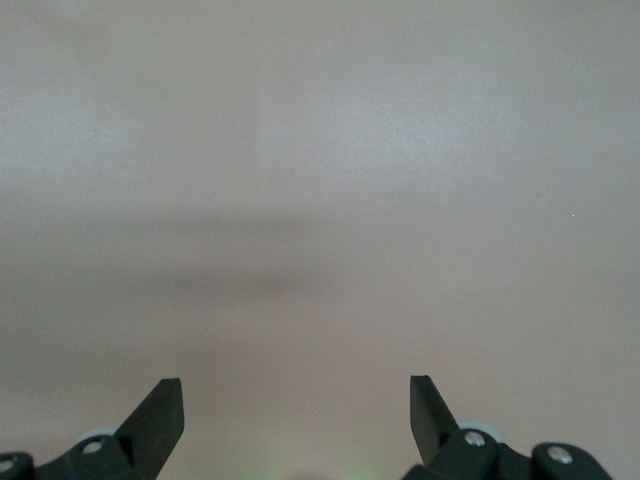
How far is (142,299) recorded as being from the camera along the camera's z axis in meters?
0.658

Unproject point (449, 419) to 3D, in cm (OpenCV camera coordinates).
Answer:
(3.8, 5.4, 11.6)

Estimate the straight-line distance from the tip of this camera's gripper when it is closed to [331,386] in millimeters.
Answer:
548

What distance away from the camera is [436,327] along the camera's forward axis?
65.0 cm

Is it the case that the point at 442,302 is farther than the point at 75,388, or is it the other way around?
the point at 75,388

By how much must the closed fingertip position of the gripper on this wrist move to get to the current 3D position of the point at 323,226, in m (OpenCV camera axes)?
(0.012, -0.084, 0.462)

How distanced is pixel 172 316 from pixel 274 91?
1.342 ft

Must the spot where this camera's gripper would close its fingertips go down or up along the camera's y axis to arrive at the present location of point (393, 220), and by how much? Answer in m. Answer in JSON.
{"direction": "up", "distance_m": 0.093}

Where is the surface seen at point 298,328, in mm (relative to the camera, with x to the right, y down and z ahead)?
(-41, 148, 658)

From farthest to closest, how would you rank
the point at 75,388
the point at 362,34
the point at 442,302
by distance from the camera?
the point at 75,388, the point at 442,302, the point at 362,34

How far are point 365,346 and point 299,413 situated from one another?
17.3cm

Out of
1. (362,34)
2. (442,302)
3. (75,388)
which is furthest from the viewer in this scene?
(75,388)

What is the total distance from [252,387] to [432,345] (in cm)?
32.2

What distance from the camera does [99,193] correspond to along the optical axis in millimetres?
627

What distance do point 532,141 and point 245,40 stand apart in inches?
18.20

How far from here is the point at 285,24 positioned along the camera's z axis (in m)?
0.571

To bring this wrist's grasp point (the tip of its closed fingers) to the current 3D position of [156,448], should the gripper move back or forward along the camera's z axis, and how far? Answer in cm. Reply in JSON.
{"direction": "back", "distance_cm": 3.6}

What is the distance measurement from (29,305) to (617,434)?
1051 millimetres

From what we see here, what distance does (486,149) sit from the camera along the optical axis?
59.4 cm

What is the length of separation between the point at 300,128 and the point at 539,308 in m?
0.488

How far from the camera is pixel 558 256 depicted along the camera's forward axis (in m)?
0.620

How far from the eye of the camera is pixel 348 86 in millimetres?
584

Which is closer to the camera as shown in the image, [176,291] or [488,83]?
[488,83]

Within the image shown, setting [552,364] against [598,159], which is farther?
[552,364]

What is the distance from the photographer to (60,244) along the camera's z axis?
2.114 ft

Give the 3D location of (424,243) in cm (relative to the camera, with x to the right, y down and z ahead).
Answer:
(16.4, 0.3, 62.5)

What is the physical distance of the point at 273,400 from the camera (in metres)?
0.684
